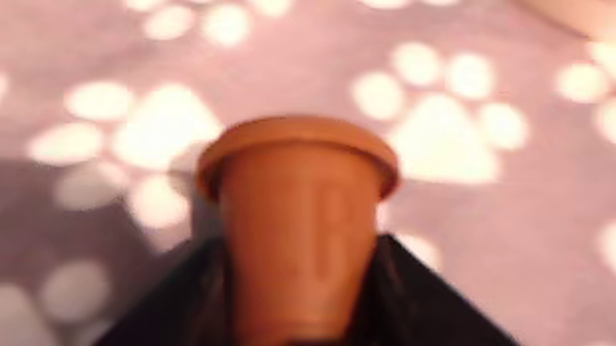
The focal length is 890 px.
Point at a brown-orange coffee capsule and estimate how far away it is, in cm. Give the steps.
Pixel: (297, 183)
Endpoints: (287, 116), (329, 340)
Apparent span = sqrt((329 - 287)**2 + (340 - 116)**2) = 228 px
True span ~ 3.0 cm
Depth = focal length * true span / apparent span = 890 * 3.0 / 228 = 11.7 cm
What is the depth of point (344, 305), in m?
0.117
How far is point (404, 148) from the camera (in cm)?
16.0
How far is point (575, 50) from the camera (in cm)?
18.0
